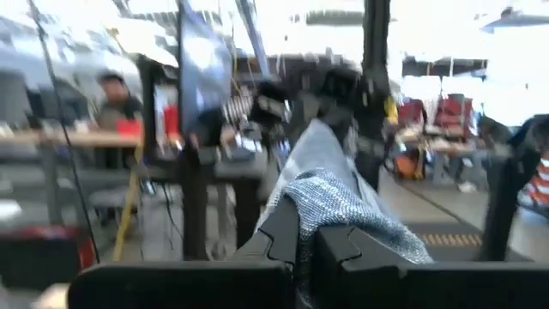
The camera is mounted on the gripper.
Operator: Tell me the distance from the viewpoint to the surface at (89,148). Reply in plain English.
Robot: Close to 8.0 ft.
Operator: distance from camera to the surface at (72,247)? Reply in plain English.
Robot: 6.1 ft.
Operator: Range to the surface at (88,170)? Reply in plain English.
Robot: Somewhere near 7.8 ft.
